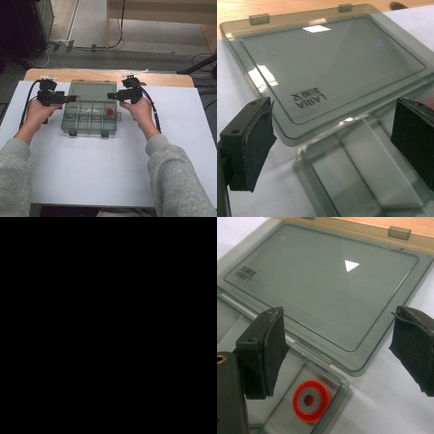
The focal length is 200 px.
- Please determine whether the point at (380,199) is closer to the camera than the point at (429,170). (yes/no)
- No.
- Is the lid at (329,68) nearer the camera than the point at (399,45) is? (yes/no)
- Yes.
- What distance is the point at (398,154) from the camera at in centimetres? A rough figure will do. Tell me briefly.
- Somewhere near 18 cm.
- Please tell me the depth of the point at (286,83) as seen from the camera. Measure in centimetres. A rough figure will do. Tell me briefly.
- About 18 cm.
- Camera-wise, the point at (282,46) or the point at (229,76), which is closer? Answer in a sentence.
- That would be the point at (229,76).
